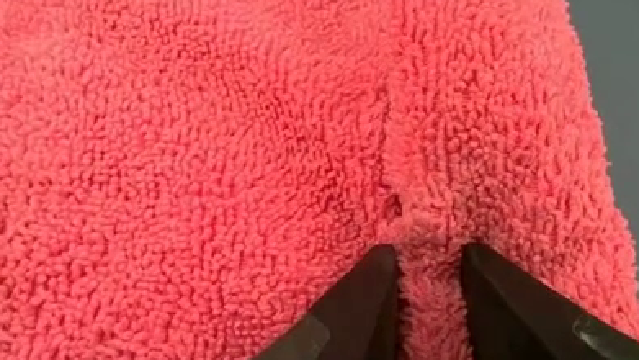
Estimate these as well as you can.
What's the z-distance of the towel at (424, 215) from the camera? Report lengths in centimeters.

10.6

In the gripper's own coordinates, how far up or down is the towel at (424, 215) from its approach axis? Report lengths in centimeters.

1.2 up

